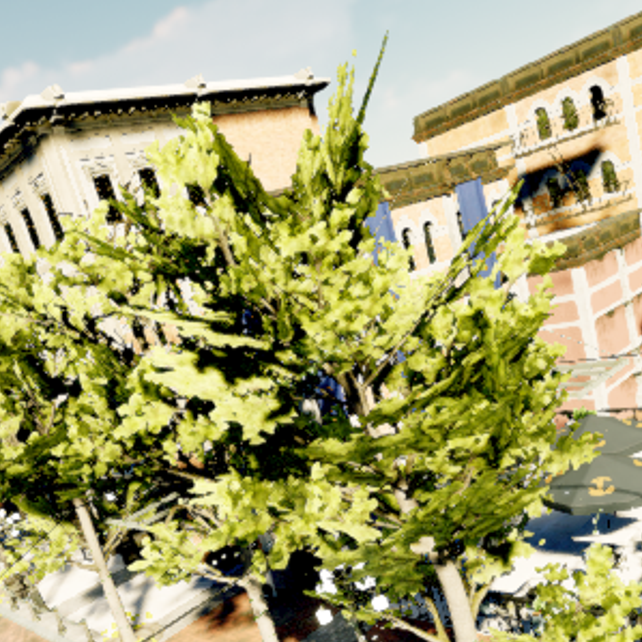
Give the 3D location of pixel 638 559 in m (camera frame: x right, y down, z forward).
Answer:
(6.96, 5.33, 15.28)

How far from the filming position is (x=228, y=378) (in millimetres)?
8523

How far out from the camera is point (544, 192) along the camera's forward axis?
28774mm

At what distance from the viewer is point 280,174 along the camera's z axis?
25.6 meters

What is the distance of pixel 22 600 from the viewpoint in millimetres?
20193

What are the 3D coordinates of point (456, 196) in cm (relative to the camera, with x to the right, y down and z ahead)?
(363, -325, 2083)

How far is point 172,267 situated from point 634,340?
21.4 m

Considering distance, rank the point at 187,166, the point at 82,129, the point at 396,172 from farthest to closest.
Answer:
the point at 82,129 > the point at 396,172 > the point at 187,166

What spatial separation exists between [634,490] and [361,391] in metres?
8.73

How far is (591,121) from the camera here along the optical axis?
2733cm

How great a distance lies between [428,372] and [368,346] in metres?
1.73

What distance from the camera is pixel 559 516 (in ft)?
60.3

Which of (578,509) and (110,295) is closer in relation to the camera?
(110,295)

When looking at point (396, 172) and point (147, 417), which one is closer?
point (147, 417)

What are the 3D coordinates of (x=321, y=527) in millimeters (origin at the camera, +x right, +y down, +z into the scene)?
(-8, 2350, 7555)

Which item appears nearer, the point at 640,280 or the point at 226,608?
the point at 226,608

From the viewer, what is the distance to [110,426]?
1221cm

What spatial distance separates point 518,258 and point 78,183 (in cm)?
1457

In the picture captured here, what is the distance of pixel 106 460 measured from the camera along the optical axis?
39.3 ft

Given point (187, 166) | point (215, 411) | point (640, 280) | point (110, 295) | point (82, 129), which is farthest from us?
point (640, 280)

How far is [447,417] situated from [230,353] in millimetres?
3247

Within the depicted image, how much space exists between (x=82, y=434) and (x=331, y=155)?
7028mm

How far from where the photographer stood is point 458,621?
9157mm
